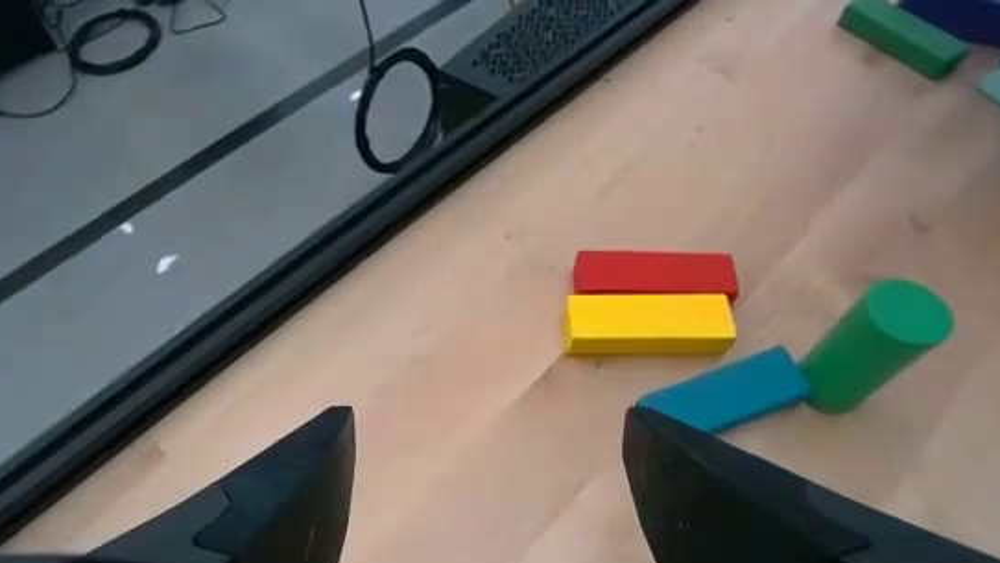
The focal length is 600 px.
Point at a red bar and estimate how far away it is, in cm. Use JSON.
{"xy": [655, 274], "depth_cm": 29.0}
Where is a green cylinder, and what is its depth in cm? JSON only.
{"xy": [875, 340], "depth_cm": 22.3}
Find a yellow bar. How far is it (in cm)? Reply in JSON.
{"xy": [650, 323], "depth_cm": 27.6}
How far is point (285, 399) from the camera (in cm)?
28.3
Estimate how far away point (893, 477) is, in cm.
24.9
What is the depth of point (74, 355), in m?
1.304
